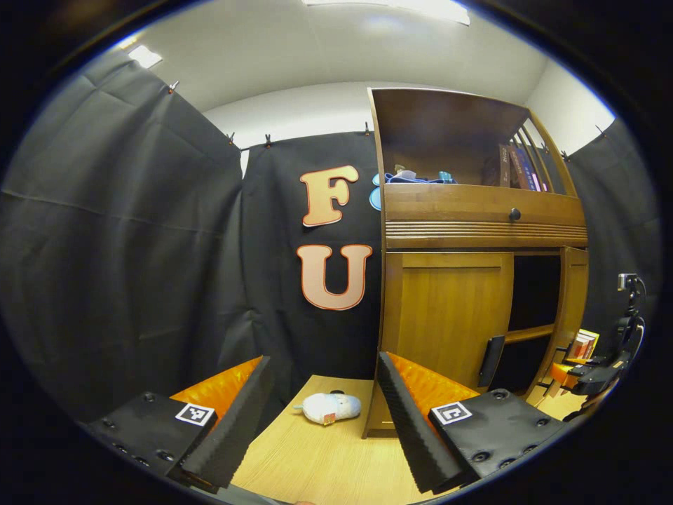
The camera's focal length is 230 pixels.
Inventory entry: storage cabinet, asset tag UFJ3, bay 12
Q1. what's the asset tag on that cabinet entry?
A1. The asset tag is UFJ3.

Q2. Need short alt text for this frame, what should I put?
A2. Fisheye gripper view of a wooden cabinet

Q3. How far is the dark knob at pixel (513, 214) from where the picture was taken (inches)? Leave out the unit.
A3. 14.3

Q4. Which would the camera see as farther away: the small white plush toy at pixel (331, 407) or the shoe cabinet at pixel (480, 210)?
A4. small white plush toy

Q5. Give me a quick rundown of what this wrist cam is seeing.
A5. A wooden cabinet with an open upper shelf stands on a light wood surface, with a pale plush toy lying to its left. Black cloth hangs around the area, with large letter cutouts on it. The gripper's two jaws, with orange inner parts and printed markers, show at the bottom.

Q6. How far into the scene is the spot at (340, 413), counting from the camera (inches)? Leave out the unit.
A6. 20.7

